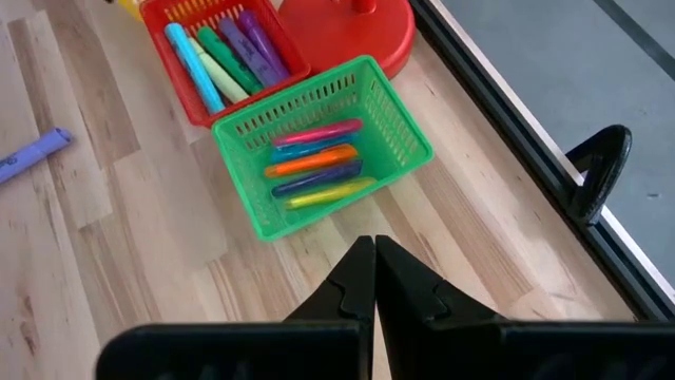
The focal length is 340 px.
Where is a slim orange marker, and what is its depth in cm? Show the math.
Position in the image: (341, 153)
Edge pixels: (264, 173), (355, 150)
Size in pixels = sqrt((355 - 264)**2 + (173 - 150)**2) = 94 px
Actual size ~ 8.8 cm
Distance from the camera = focal length * actual size / size in pixels = 340 * 8.8 / 94 = 31.8 cm
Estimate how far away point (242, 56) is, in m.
0.349
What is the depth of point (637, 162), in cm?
123.6
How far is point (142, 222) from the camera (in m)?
0.317
